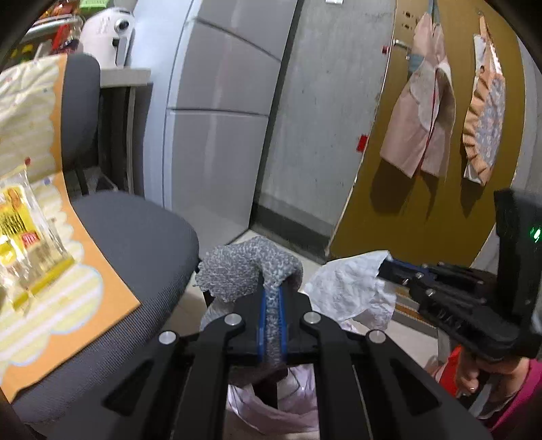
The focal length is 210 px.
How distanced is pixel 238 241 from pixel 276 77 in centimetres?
79.4

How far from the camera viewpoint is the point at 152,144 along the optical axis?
52.2cm

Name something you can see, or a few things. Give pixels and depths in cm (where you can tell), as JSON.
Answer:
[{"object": "grey knitted cloth", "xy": [247, 271], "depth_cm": 12.7}, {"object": "blurred yellow wrapper", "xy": [24, 234]}, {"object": "crumpled white tissue", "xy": [349, 288], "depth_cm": 17.7}, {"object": "yellow striped cover", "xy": [51, 305]}, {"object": "pale pink trash bag", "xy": [271, 410]}]

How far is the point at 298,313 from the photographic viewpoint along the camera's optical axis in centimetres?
8.5

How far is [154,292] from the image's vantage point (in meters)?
0.18

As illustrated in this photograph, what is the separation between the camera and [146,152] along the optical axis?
0.55m

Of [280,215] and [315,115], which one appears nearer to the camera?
[315,115]

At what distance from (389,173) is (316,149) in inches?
13.58

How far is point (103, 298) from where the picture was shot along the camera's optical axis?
0.15 m

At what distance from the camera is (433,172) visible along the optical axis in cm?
58.7

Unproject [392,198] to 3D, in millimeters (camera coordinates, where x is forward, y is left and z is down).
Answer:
(722, -482, -120)

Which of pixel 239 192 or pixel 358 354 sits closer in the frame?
pixel 358 354

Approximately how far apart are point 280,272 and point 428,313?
103 mm

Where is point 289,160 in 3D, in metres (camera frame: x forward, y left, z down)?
(0.964, -0.088, -0.326)

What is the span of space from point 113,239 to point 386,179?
2.753 ft

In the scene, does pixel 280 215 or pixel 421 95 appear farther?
pixel 280 215

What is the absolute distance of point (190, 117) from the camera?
1.565 feet

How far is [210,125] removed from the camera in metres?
0.56
